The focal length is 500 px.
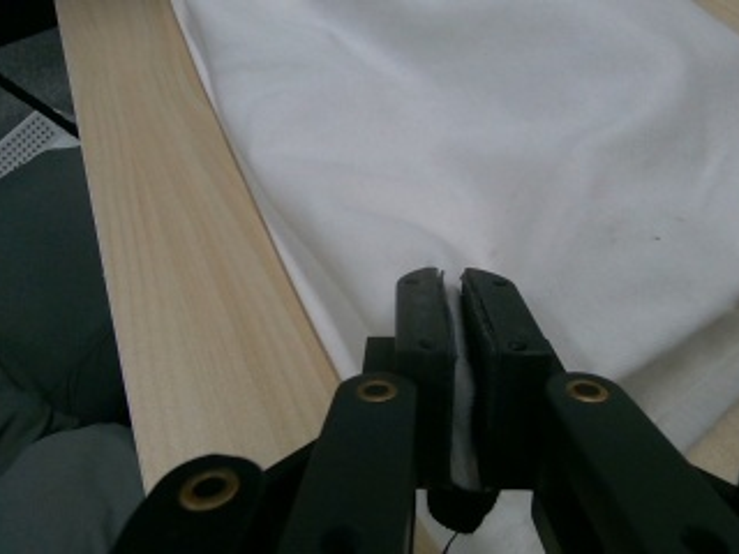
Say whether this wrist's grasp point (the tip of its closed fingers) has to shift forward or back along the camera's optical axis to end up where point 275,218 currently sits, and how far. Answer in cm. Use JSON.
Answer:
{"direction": "forward", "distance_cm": 5.9}

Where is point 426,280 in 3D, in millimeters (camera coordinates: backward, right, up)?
(-107, 12, -1)

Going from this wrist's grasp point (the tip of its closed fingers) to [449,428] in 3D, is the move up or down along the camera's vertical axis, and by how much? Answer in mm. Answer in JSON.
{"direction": "down", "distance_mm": 18}

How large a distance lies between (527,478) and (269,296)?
4.00 inches

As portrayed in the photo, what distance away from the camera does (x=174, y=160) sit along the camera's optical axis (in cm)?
19.7

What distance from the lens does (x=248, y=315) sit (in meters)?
0.157

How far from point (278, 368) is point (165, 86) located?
0.147 metres

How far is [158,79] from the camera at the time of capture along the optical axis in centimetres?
22.6

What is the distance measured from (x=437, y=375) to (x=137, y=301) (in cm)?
12.2

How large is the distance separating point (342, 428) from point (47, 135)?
141.8 cm

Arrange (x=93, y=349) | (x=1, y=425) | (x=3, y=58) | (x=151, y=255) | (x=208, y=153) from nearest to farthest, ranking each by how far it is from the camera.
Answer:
(x=151, y=255), (x=208, y=153), (x=1, y=425), (x=93, y=349), (x=3, y=58)

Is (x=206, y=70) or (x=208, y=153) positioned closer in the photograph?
(x=208, y=153)

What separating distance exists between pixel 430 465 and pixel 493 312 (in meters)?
0.028

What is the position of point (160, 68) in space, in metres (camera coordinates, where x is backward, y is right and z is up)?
(-0.230, -0.093, 0.093)

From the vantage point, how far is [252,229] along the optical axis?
17.3 centimetres

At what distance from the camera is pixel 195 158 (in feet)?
0.643

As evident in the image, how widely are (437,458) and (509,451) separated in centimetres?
1.1

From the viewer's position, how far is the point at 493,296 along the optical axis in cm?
9.4

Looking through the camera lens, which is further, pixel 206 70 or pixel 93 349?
pixel 93 349

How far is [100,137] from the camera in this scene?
0.693ft

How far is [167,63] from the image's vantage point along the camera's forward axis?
231 millimetres

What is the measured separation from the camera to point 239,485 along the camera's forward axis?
5.8cm

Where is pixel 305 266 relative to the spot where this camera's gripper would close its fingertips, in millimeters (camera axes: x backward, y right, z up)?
(-45, -36, 10)

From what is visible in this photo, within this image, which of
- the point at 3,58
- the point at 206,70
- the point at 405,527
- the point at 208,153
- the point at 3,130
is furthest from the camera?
the point at 3,58

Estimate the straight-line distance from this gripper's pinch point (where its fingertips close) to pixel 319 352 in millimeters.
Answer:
46

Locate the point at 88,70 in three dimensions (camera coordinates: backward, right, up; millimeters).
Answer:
(-237, -128, 94)

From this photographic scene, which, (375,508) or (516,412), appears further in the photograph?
(516,412)
